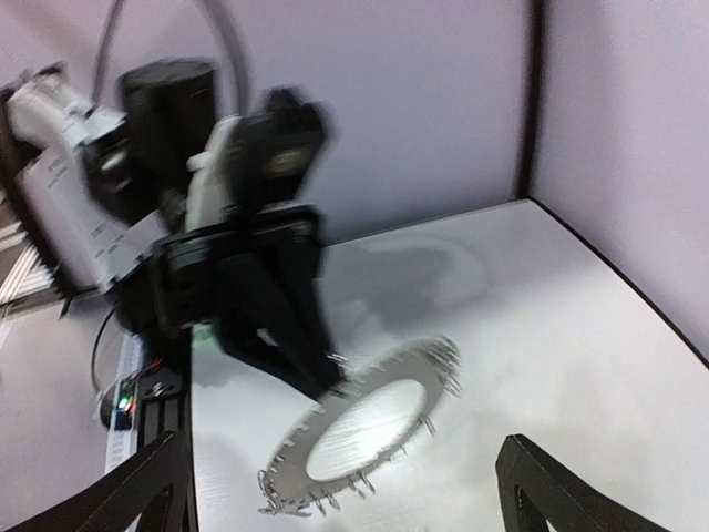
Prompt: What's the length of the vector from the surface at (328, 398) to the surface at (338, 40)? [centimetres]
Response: approximately 55.7cm

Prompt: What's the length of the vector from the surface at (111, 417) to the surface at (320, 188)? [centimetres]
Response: approximately 51.4cm

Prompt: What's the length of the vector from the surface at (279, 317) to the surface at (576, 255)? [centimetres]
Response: approximately 62.1cm

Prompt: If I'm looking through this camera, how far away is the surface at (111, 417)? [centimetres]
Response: approximately 43.3cm

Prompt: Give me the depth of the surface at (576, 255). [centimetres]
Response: approximately 59.8cm

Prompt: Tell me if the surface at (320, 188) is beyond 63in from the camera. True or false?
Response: false

